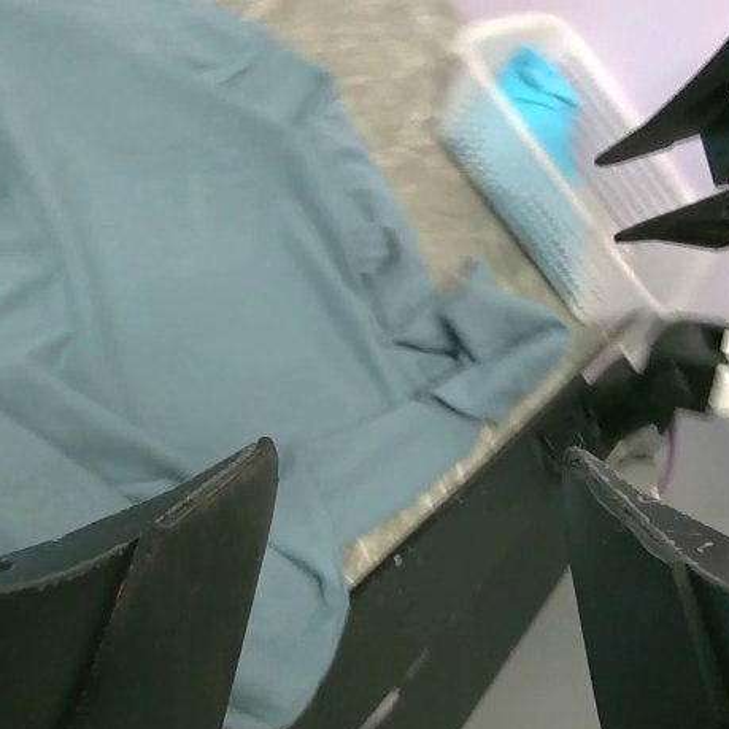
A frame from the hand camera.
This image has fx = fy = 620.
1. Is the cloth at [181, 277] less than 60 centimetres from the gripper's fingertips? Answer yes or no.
yes
